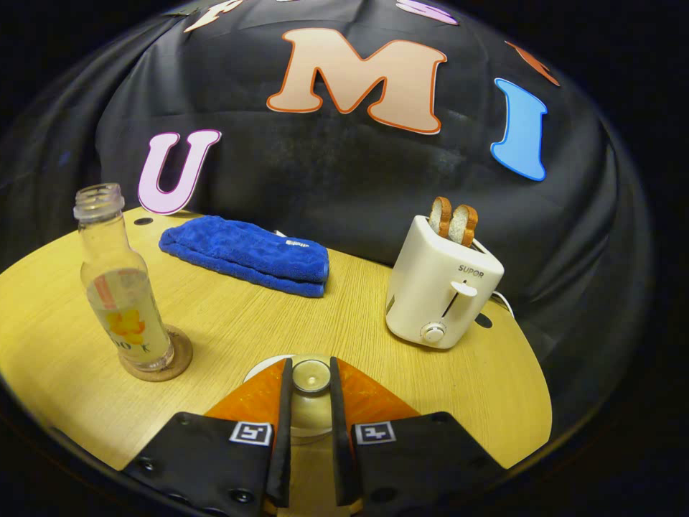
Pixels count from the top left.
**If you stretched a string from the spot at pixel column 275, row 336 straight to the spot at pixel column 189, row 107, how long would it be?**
About 687 millimetres apart.

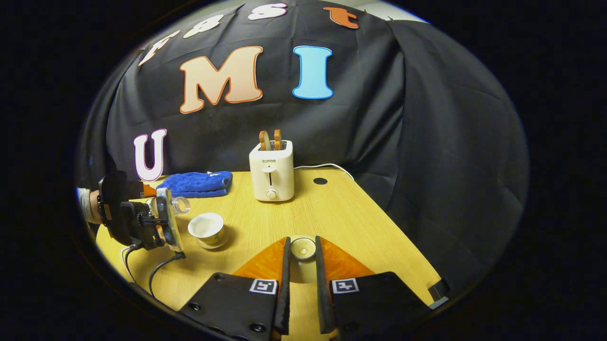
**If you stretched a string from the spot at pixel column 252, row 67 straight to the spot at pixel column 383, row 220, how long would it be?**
About 771 millimetres apart.

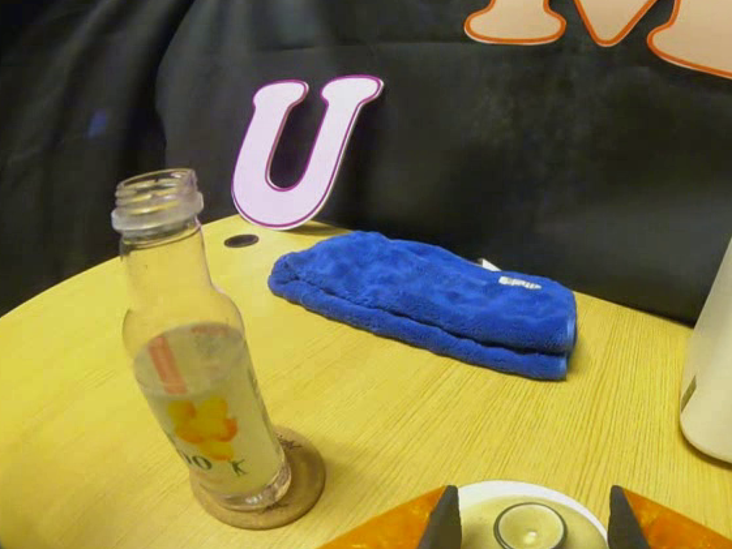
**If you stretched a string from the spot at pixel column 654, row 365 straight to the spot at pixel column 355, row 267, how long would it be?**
About 349 millimetres apart.

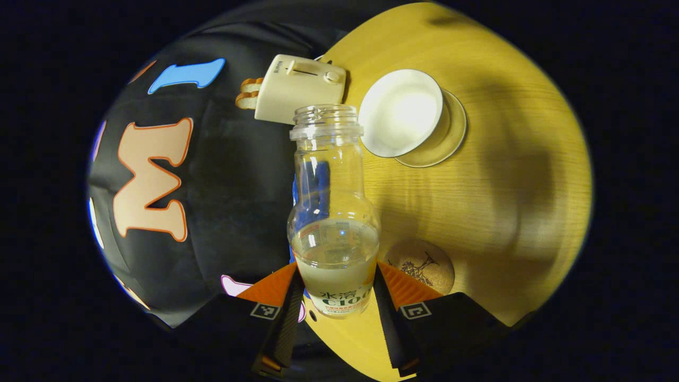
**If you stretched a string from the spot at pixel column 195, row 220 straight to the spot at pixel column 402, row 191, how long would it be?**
About 461 millimetres apart.

